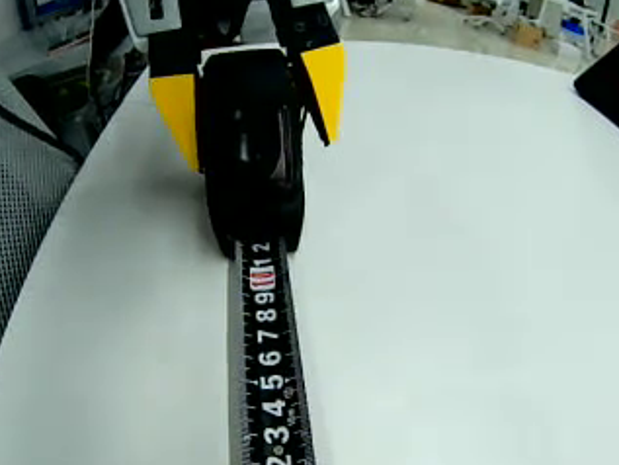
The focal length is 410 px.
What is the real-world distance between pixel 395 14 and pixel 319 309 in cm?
389.7

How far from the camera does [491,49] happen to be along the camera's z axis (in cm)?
292.8

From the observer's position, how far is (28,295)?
181 mm

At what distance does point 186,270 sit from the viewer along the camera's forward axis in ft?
0.639

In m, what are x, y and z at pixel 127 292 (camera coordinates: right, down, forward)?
(-0.087, 0.027, 0.184)

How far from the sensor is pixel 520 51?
302.7 cm

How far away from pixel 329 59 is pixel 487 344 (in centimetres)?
14.8

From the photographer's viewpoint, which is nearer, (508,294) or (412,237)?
(508,294)

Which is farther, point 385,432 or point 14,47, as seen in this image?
point 14,47

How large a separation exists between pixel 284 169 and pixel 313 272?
51 mm

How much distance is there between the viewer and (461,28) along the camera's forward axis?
3308 millimetres

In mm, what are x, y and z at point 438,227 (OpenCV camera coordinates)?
(71, -4, 222)

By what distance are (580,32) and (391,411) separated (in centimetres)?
494.7

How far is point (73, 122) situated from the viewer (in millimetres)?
1216

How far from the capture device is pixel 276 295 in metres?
0.167

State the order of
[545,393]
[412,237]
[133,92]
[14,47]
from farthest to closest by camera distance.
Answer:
[14,47] > [133,92] > [412,237] > [545,393]

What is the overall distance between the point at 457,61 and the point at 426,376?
1.413 ft

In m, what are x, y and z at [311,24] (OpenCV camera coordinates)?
(0.002, -0.099, 0.178)

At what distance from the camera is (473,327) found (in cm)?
17.2

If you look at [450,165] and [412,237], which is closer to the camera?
[412,237]

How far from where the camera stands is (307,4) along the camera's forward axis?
0.569 ft

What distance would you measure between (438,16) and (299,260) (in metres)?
4.091

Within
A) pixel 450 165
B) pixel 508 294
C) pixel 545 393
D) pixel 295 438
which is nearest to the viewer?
pixel 295 438
